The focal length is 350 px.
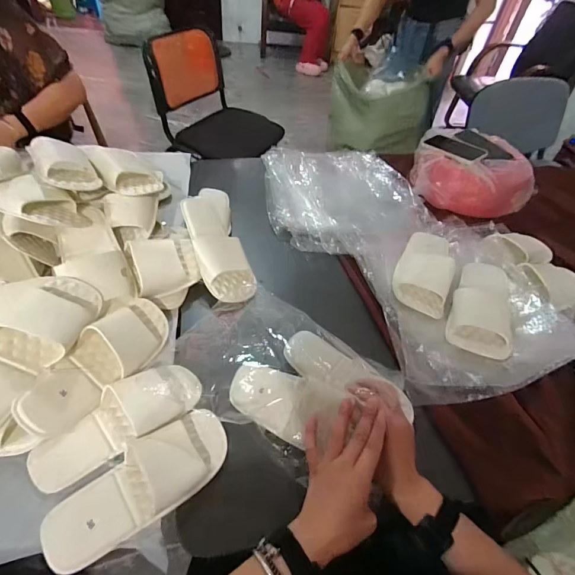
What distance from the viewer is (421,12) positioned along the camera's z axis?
5.384 ft

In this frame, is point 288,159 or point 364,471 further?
point 288,159

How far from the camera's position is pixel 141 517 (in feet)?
1.440

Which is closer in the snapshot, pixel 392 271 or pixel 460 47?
pixel 392 271

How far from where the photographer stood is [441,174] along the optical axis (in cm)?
96.7

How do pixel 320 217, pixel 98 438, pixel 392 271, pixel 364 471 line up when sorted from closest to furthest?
pixel 364 471 → pixel 98 438 → pixel 392 271 → pixel 320 217

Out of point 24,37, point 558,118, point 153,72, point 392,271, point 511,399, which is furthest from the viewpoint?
point 558,118

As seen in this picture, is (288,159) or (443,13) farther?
(443,13)

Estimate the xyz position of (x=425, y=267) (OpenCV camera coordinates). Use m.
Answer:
(0.296, -0.044, 0.745)

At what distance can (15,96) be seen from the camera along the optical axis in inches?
40.57

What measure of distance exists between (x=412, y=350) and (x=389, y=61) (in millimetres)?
1764

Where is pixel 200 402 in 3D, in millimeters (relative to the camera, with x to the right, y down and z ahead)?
(-138, 182, 553)

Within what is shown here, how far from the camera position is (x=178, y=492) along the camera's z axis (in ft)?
1.465

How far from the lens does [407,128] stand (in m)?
1.574

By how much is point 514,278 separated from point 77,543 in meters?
0.898

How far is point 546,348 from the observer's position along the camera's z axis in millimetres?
601

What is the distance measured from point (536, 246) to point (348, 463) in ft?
2.543

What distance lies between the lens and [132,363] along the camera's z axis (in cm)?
56.7

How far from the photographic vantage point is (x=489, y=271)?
80.0 cm

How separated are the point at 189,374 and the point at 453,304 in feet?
1.728

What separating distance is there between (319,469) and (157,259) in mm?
454

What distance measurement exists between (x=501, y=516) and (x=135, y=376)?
60.9 cm

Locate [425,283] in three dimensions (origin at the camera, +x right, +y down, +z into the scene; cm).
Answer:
(29.2, -0.9, 73.5)
